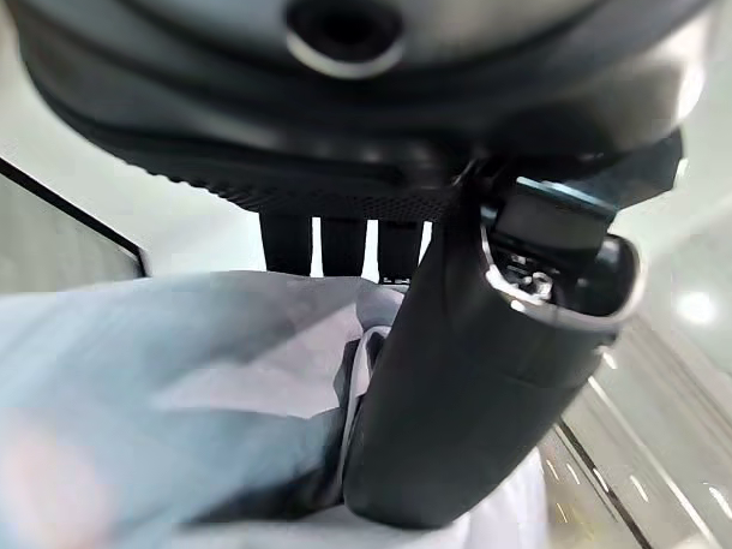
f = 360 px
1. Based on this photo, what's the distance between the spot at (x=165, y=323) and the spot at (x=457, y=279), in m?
0.085 m
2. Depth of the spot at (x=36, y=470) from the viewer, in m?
0.082 m
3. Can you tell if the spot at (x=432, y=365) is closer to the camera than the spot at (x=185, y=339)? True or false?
True
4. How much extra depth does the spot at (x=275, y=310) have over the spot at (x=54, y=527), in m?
0.036 m
